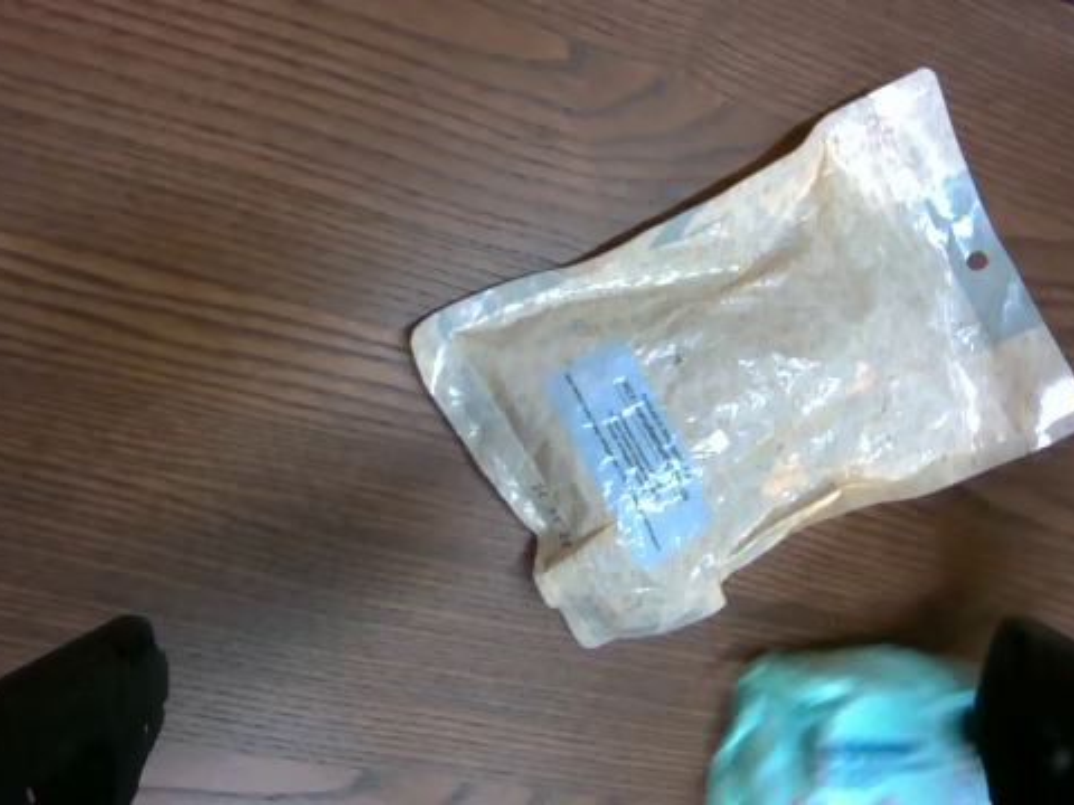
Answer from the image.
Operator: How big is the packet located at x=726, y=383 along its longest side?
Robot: 221 mm.
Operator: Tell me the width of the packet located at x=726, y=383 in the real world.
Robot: 132 mm.
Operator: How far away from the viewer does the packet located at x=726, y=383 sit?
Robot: 262 mm.
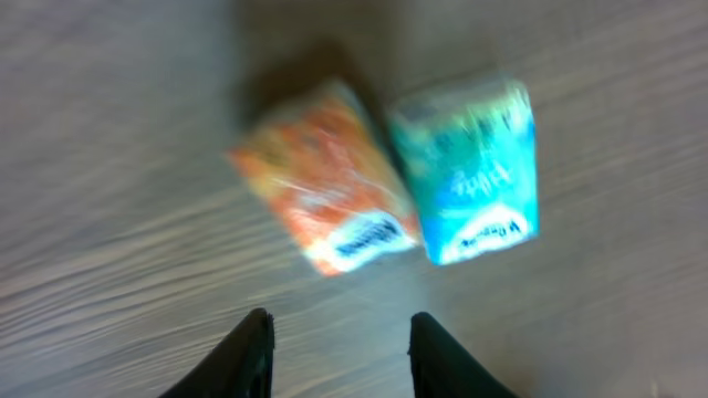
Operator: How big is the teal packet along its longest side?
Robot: 76 mm.
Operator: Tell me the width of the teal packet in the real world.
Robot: 51 mm.
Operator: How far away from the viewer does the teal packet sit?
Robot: 133 mm.
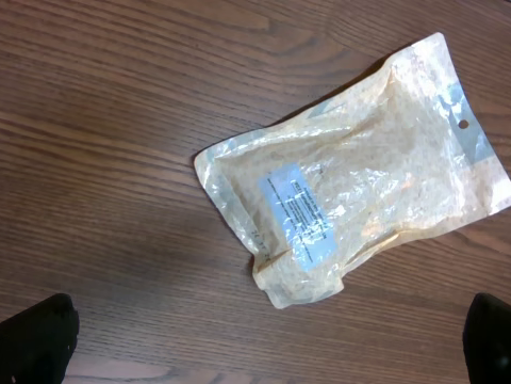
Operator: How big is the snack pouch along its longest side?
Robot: 221 mm.
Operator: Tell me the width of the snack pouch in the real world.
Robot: 131 mm.
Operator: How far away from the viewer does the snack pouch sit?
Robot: 261 mm.
